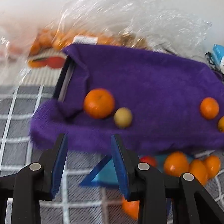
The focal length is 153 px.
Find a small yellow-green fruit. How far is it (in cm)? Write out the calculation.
Location: (123, 117)
Endpoints: (119, 108), (126, 127)
Apparent span = sqrt((126 - 119)^2 + (127 - 108)^2) = 20 px
Actual span ≈ 2.6 cm
Depth = focal length * actual span / apparent span = 153 * 2.6 / 20 = 19.9 cm
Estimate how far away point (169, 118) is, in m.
0.21
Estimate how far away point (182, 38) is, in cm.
35.0
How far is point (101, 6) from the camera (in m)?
0.33
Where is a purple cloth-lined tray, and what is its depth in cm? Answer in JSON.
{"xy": [154, 80], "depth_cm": 27.5}
